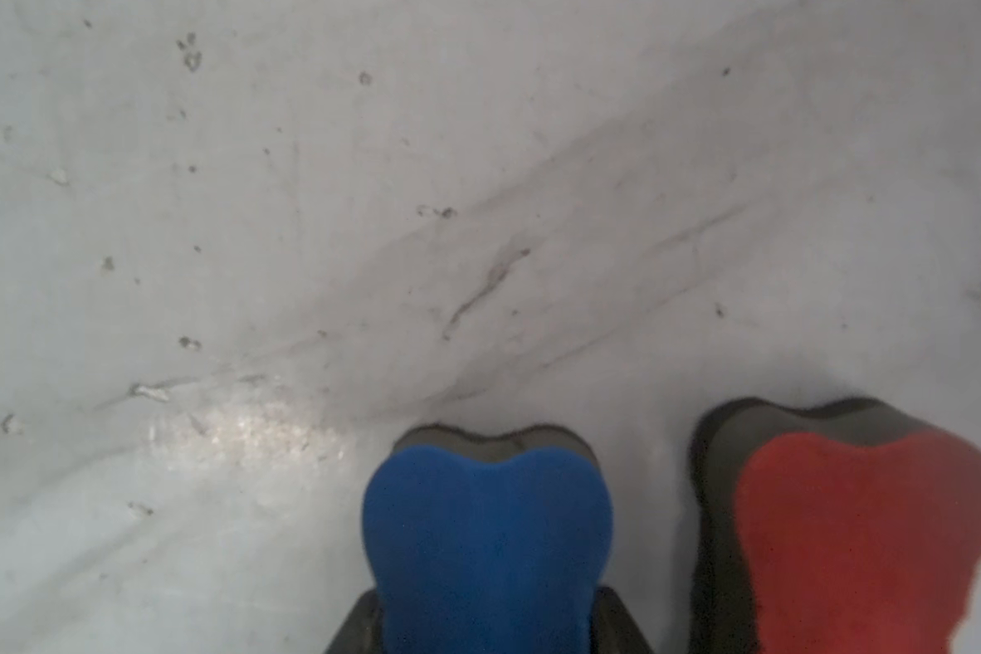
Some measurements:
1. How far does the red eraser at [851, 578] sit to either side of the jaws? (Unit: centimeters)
right by 5.0 cm
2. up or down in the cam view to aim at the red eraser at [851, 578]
up
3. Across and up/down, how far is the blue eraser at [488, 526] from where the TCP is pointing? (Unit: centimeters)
left by 0.1 cm, then up by 2.7 cm
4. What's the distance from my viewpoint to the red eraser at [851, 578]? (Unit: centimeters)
7.8 cm
